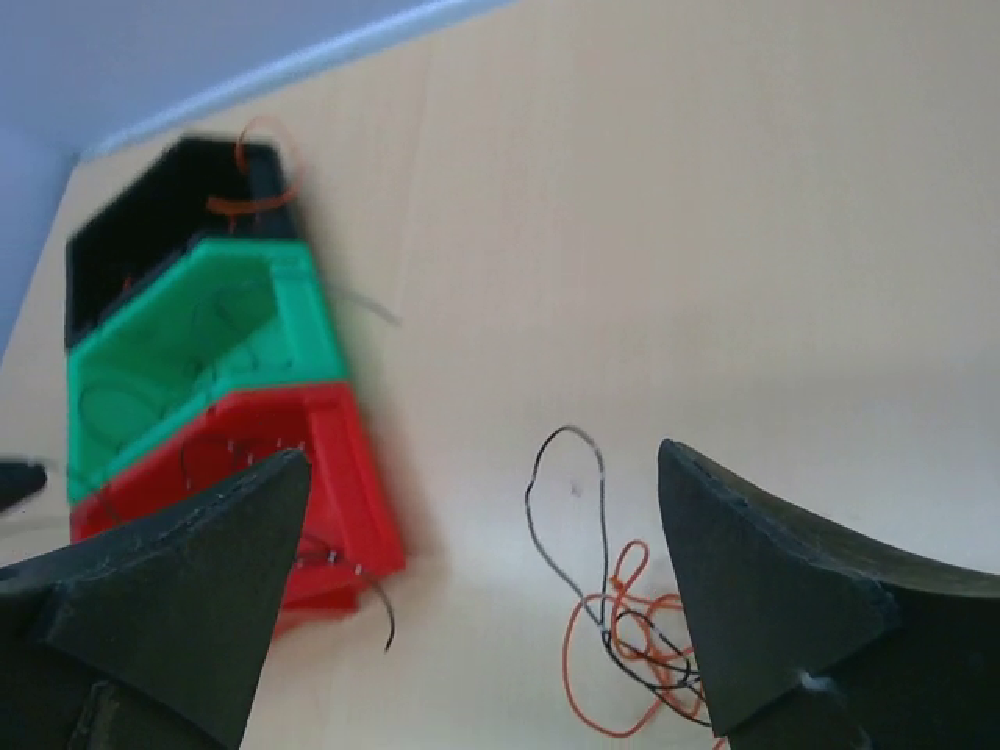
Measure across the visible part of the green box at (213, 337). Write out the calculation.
Physical span ≈ 18.2 cm
Opposite edges: (69, 405), (321, 287)
Span in pixels = √((321 − 69)² + (405 − 287)²) = 278 px
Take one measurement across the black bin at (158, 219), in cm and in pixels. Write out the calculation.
Physical span ≈ 17.8 cm
Opposite edges: (67, 272), (279, 169)
Span in pixels = √((279 − 67)² + (272 − 169)²) = 236 px
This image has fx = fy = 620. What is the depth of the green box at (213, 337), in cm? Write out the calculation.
Depth = focal length × physical span ÷ span in pixels = 620 × 18.2 ÷ 278 = 40.6 cm
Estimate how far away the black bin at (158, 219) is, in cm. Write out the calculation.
Depth = focal length × physical span ÷ span in pixels = 620 × 17.8 ÷ 236 = 46.8 cm
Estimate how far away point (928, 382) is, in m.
0.26
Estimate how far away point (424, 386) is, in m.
0.38
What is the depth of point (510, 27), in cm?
45.9
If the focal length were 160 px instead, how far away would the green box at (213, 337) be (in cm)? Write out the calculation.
Depth = focal length × physical span ÷ span in pixels = 160 × 18.2 ÷ 278 = 10.5 cm
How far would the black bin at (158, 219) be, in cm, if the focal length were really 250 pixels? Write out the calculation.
Depth = focal length × physical span ÷ span in pixels = 250 × 17.8 ÷ 236 = 18.9 cm
